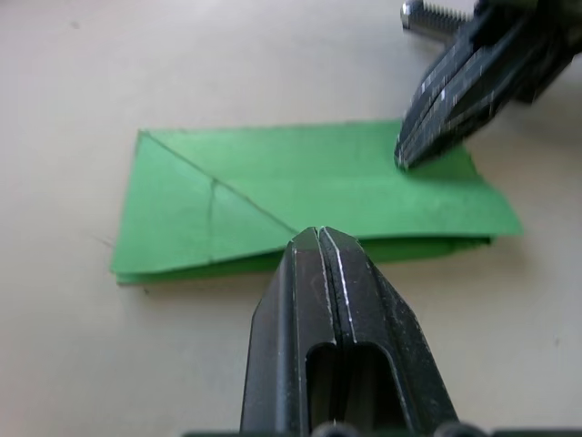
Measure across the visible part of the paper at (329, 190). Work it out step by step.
Real span ≈ 12.9 cm
Edge pixels: (125, 208), (480, 178)
Apparent span = √((480 − 125)² + (208 − 178)²) = 356 px
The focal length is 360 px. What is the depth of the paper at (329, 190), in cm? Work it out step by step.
Depth = focal length × real span ÷ apparent span = 360 × 12.9 ÷ 356 = 13.0 cm
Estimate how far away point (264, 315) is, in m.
0.066
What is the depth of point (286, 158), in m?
0.138
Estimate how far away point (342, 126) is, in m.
0.150
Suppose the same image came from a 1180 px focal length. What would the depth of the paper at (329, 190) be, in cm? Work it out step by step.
Depth = focal length × real span ÷ apparent span = 1180 × 12.9 ÷ 356 = 42.8 cm
